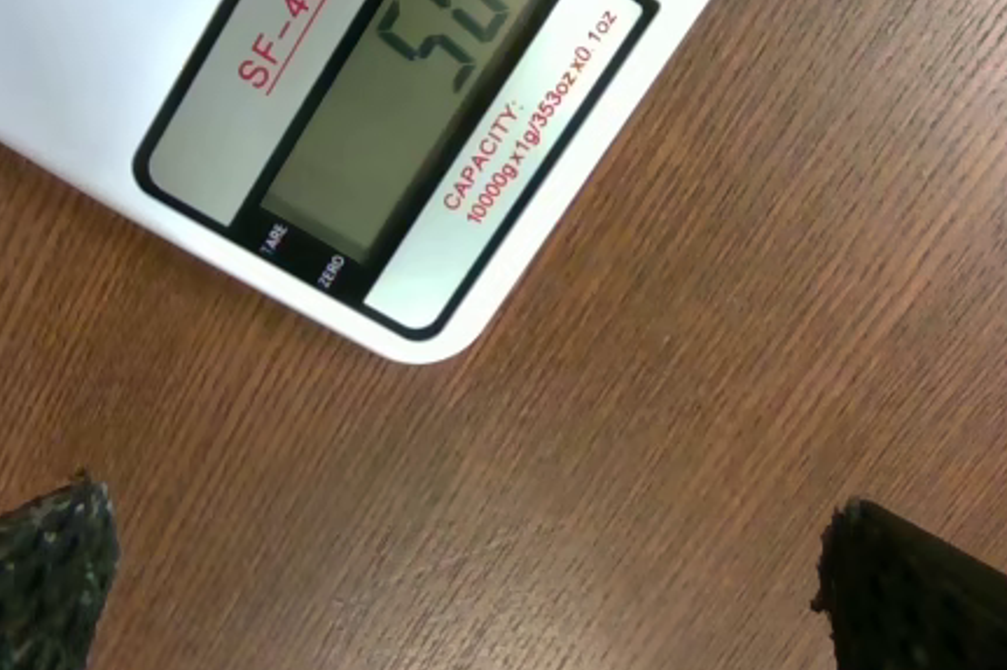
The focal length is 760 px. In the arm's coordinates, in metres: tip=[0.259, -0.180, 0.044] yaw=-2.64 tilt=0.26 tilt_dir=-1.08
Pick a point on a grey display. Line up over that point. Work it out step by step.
Grey display: at (400, 80)
Spot straight below the gripper: (478, 383)
Gap right in the picture ~ -0.013 m
Gap up in the picture ~ 0.057 m
Picture right, in the arm's axes = (cos(yaw), sin(yaw)) = (cos(-2.64), sin(-2.64)) = (-0.877, -0.481)
Picture up, in the arm's axes = (-sin(yaw), cos(yaw)) = (0.481, -0.877)
Move = gap right * picture right + gap up * picture up = -0.013 * (-0.877, -0.481) + 0.057 * (0.481, -0.877) = (0.039, -0.044) m
Target = tip + move = (0.259, -0.180) + (0.039, -0.044) = (0.298, -0.224) m
Distance to move = sqrt(0.039**2 + (-0.044)**2) = 0.059 m
Lined up already (within 0.02 m)? 0.059 >= 0.02, so no
